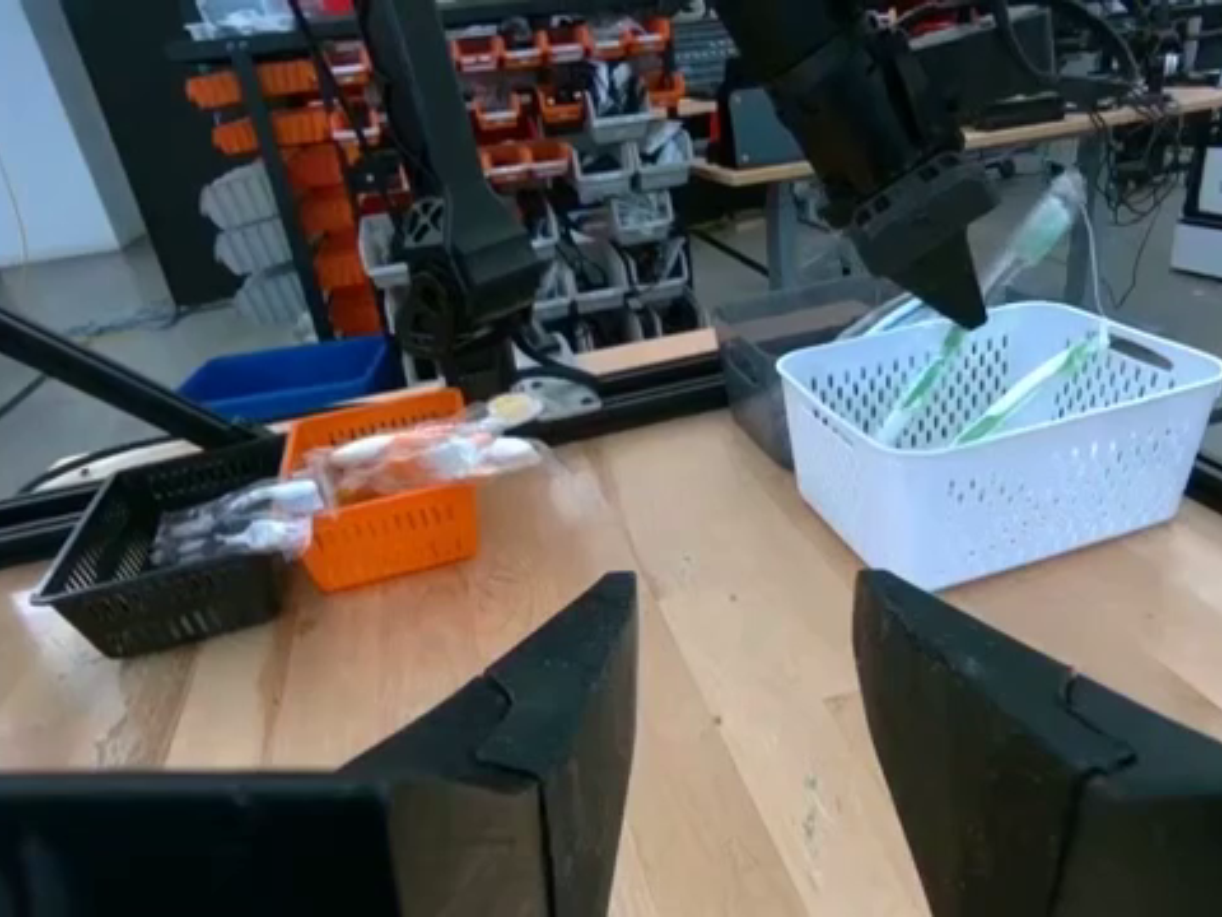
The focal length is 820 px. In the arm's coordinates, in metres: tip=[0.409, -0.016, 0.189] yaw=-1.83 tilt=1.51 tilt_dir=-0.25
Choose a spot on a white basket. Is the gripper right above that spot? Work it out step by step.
White basket: at (945, 513)
Where the gripper would land: below the image
Error right in the image: about 0.099 m
Error up in the image: about 0.242 m
Image right, in the arm's axes = (cos(yaw), sin(yaw)) = (cos(-1.83), sin(-1.83)) = (-0.256, -0.967)
Image up, in the arm's axes = (-sin(yaw), cos(yaw)) = (0.967, -0.256)
Move = error right * image right + error up * image up = 0.099 * (-0.256, -0.967) + 0.242 * (0.967, -0.256) = (0.209, -0.158) m
Target = tip + move = (0.409, -0.016) + (0.209, -0.158) = (0.618, -0.174) m
Length of the move = sqrt(0.209^2 + (-0.158)^2) = 0.262 m
Lined up (within 0.02 m)? 0.262 >= 0.02, so no
